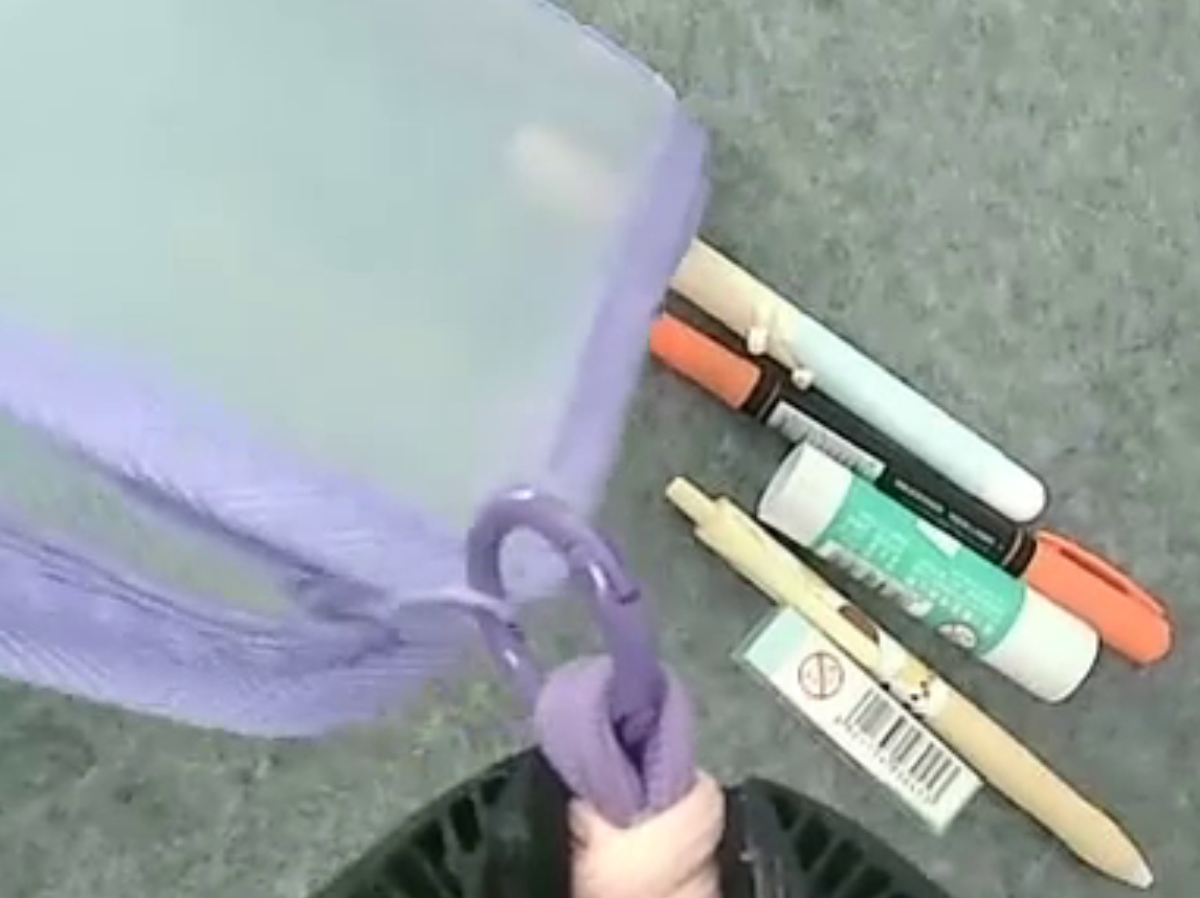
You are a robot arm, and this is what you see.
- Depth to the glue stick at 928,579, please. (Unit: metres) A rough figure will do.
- 0.31 metres
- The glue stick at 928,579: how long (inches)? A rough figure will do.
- 3 inches
